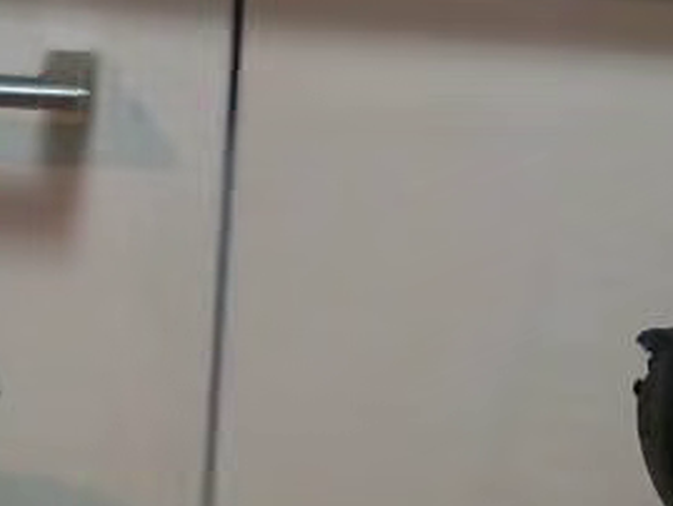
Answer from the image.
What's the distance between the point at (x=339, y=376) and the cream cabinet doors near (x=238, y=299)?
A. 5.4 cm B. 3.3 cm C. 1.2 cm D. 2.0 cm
A

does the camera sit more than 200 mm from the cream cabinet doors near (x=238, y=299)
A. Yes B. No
A

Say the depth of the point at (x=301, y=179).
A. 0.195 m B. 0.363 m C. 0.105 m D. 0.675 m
B

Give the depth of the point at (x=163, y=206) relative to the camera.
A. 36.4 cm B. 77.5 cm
A

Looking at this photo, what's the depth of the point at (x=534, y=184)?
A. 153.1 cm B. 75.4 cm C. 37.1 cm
C

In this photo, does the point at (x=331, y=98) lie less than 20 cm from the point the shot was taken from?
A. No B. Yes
A

